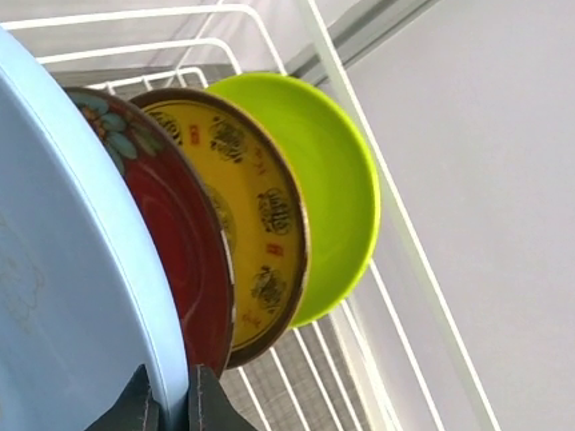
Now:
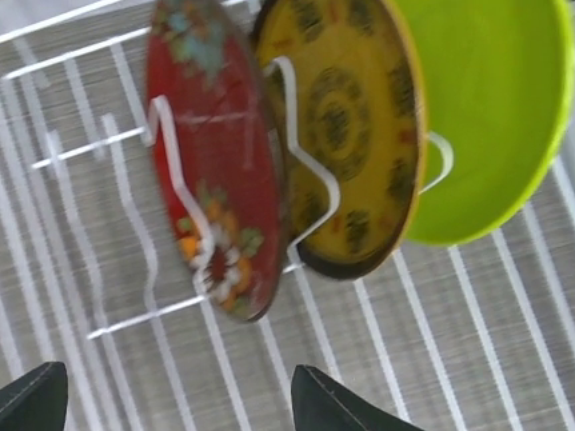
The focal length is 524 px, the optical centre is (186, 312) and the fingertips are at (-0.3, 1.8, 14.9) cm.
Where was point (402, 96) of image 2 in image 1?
[270, 217]
